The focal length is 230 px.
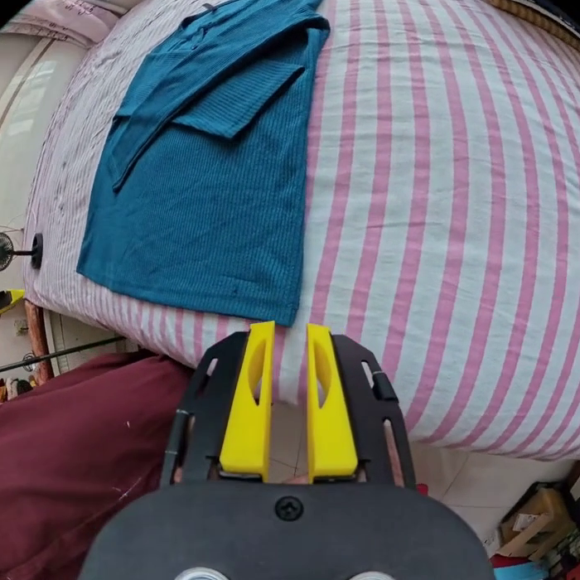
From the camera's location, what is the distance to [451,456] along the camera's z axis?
2.156 feet

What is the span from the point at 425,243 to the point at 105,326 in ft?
1.959

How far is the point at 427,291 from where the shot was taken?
0.565 ft

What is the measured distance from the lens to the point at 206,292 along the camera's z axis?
0.834ft

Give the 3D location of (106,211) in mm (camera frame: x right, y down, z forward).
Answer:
(-377, -179, 388)

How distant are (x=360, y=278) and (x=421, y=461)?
100.9 cm

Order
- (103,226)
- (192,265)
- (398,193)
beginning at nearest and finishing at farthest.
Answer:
(398,193)
(192,265)
(103,226)

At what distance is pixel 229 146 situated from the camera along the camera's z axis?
0.832 ft

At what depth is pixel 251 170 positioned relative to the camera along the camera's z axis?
0.792 feet

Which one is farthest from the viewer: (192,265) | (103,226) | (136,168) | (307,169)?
(103,226)

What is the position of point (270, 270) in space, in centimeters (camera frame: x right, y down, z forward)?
(-1.9, -1.9, 22.4)

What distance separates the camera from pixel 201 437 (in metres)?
0.058

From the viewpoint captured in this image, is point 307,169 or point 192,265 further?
point 192,265

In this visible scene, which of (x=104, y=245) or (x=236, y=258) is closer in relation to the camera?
(x=236, y=258)

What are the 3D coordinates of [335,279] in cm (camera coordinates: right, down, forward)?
(4.0, -1.0, 20.5)

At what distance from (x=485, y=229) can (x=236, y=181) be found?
0.818ft

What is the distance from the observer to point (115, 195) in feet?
1.222

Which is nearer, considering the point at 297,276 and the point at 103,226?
the point at 297,276

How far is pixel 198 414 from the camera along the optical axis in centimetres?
6.6

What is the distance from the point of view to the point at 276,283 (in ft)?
0.719

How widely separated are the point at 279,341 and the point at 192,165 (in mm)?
256

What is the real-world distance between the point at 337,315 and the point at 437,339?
0.088m

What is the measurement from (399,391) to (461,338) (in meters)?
0.069
